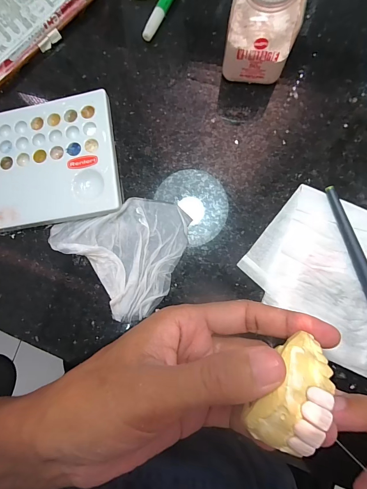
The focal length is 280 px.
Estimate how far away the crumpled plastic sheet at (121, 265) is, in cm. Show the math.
Edges: (62, 222), (146, 317)
Physical size ~ 9.0 cm
Apparent size = sqrt((146 - 62)**2 + (317 - 222)**2) = 127 px
Distance = focal length * physical size / apparent size = 280 * 9.0 / 127 = 19.8 cm
